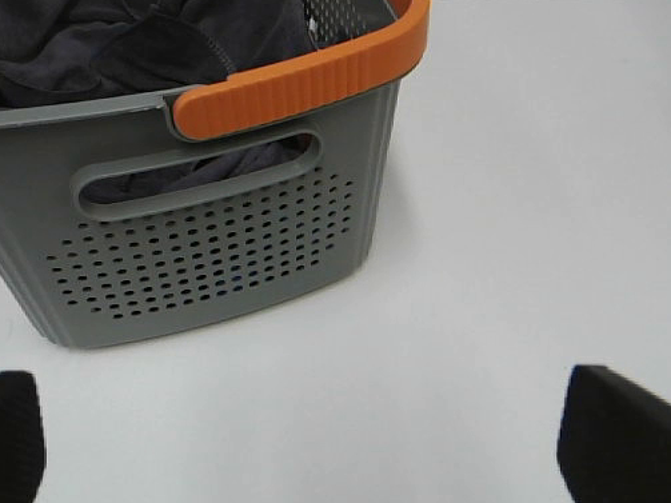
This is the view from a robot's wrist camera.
Operator: Taking depth into account, what's the distance between the spot at 47,23 and the grey perforated basket at 211,258? In cm, please.
Robot: 27.4
Operator: Taking depth into account, what's the distance between the spot at 311,183 and the spot at 424,136? In cm, please.
Robot: 22.9
Operator: Taking depth into account, what's the distance between the spot at 99,488 and the spot at 72,344? In cm, please.
Robot: 8.9
Operator: Taking depth into account, what's the distance between the spot at 644,350 and the spot at 171,99? In cm, please.
Robot: 32.8
Operator: Who's closer to the camera, the spot at 171,99 or the grey perforated basket at 211,258?
Robot: spot at 171,99
Operator: I want to know how far the spot at 47,23 is from the camera. In cm, please.
Robot: 50.1
Operator: Camera distance of the spot at 424,136? In cm, please.
Robot: 55.5
Operator: What distance separates the spot at 644,350 from the camera? In cm, please.
Robot: 42.6
